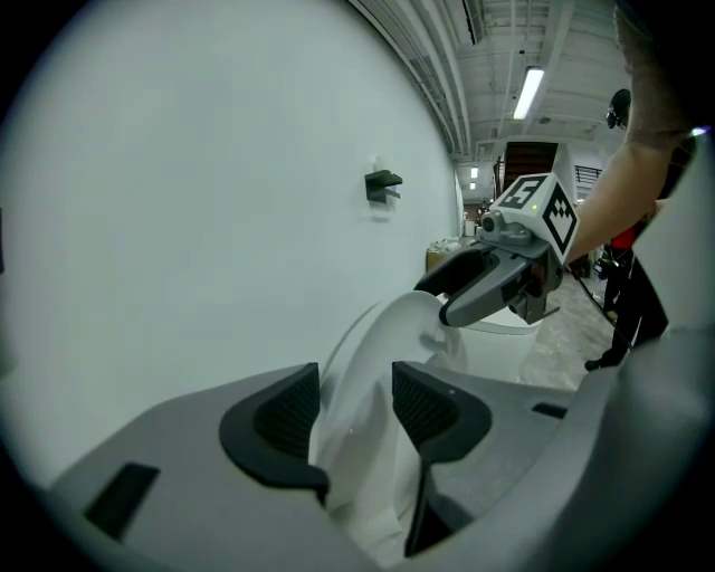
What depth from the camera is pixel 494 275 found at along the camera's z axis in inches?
5.07

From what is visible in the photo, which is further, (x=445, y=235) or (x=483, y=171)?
(x=483, y=171)

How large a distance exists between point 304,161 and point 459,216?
225.02 inches

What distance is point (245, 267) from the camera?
0.312 metres

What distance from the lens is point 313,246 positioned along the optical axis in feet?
1.487

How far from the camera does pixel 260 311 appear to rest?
0.348 meters

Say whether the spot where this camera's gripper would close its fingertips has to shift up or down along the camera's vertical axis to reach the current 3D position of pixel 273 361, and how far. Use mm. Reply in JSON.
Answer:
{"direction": "down", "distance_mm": 145}

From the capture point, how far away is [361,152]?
574 mm

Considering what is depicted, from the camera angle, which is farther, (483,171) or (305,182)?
(483,171)

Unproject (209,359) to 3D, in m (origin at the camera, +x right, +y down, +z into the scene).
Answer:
(-0.293, 0.152, 0.256)

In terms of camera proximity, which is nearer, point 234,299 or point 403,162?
point 234,299

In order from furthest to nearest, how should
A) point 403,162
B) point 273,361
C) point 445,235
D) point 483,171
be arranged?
1. point 483,171
2. point 445,235
3. point 403,162
4. point 273,361

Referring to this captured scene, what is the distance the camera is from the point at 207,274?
0.827 feet

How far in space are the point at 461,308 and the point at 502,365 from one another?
875 millimetres

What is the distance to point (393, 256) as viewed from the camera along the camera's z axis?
0.880 meters

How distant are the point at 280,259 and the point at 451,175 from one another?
4.467 m

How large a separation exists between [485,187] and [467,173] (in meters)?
0.815

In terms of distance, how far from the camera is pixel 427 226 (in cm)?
142.4

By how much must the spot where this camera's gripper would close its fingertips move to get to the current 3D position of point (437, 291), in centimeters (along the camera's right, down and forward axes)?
(9.7, -4.3, 9.7)

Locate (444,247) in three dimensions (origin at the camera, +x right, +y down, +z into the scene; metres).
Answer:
(0.802, -0.326, 1.425)

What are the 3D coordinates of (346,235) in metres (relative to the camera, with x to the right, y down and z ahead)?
(-0.033, -0.163, 0.561)

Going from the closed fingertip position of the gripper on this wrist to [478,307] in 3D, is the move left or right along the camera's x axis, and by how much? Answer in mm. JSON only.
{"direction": "right", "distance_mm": 97}

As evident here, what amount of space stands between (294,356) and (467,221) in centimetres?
767.5

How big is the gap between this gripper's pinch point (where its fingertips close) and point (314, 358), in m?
0.443

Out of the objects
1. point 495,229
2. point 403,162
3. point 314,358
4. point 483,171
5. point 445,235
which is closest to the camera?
point 495,229

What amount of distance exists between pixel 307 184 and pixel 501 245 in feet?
1.474

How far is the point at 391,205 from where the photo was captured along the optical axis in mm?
813
